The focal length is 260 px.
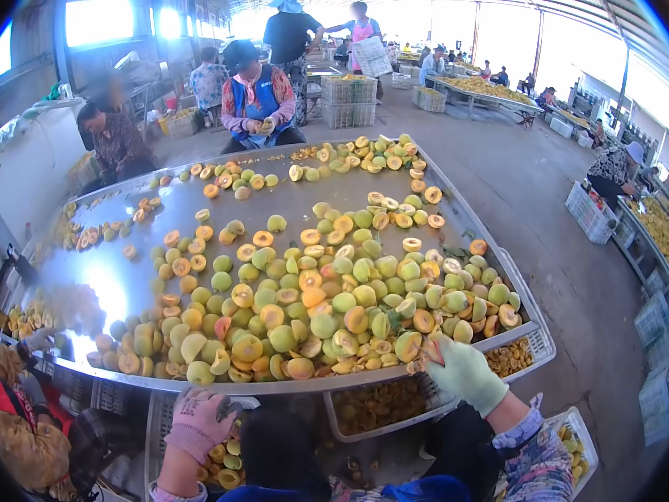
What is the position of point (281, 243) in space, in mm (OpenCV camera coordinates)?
(-162, -23, 771)

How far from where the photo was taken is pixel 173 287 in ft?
2.090

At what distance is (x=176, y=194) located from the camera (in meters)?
0.990

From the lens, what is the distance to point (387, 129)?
8.217 ft

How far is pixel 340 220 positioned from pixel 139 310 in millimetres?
667

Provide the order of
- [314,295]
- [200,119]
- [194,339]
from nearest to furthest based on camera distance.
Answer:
[194,339]
[314,295]
[200,119]

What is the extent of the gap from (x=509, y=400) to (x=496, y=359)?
22.98 inches

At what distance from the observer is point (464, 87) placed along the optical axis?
3061 mm

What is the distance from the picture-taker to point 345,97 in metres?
2.233

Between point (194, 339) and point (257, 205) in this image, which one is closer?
point (194, 339)

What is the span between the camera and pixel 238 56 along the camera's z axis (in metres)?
1.000

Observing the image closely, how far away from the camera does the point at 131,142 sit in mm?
1139

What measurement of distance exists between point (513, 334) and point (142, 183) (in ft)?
5.599

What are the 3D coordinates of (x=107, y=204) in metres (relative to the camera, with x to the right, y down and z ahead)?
(-1.302, -0.265, 1.021)

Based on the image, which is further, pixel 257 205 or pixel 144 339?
pixel 257 205

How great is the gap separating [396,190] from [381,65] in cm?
268.1

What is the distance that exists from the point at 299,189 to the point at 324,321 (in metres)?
0.628

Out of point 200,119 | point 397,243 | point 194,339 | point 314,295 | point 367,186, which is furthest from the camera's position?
point 200,119

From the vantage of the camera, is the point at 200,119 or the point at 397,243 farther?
the point at 200,119

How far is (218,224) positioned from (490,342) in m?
0.895

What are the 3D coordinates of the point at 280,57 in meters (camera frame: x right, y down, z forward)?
(-0.536, -1.943, 1.997)

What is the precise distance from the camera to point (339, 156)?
1.063 meters

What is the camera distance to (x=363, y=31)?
251.5cm
